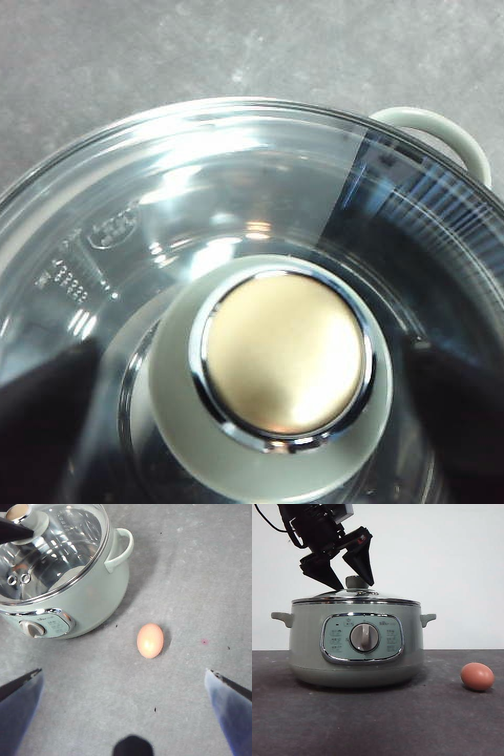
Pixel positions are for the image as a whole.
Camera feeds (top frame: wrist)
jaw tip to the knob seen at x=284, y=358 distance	1.7 cm
